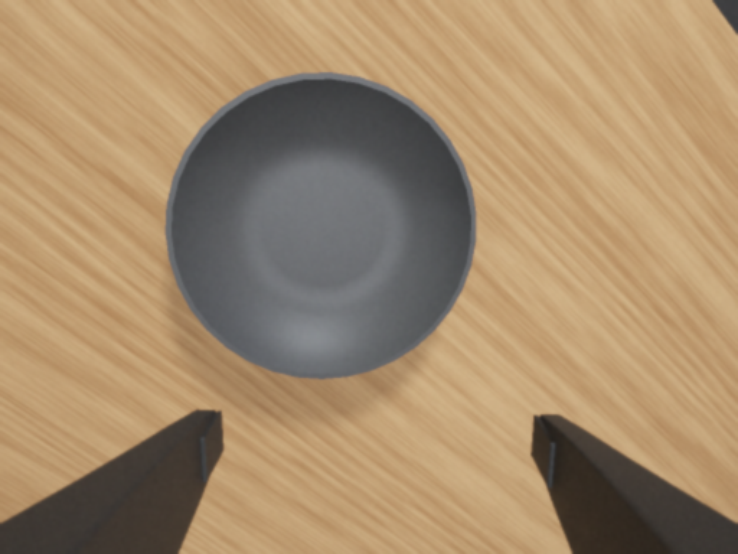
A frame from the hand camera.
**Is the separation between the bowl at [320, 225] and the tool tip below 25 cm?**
Yes

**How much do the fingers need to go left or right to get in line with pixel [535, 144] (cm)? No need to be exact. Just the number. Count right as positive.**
+9

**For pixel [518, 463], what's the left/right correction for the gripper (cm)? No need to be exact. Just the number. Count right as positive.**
+9

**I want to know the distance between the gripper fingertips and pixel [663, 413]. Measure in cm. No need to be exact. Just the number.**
31

